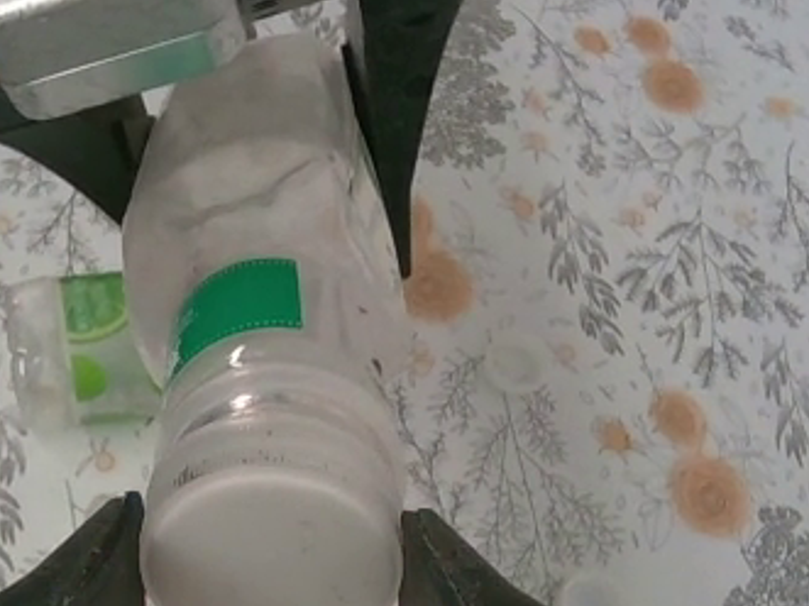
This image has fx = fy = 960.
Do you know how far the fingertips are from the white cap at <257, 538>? About 12 mm straight-line.
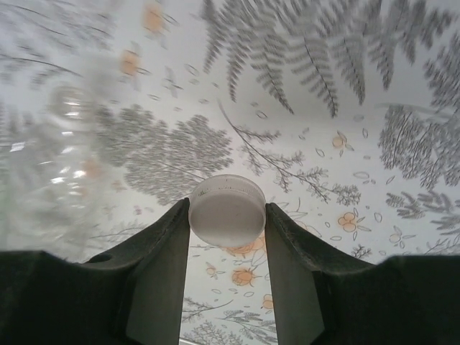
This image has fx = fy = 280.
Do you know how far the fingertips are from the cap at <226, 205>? About 14 mm straight-line.
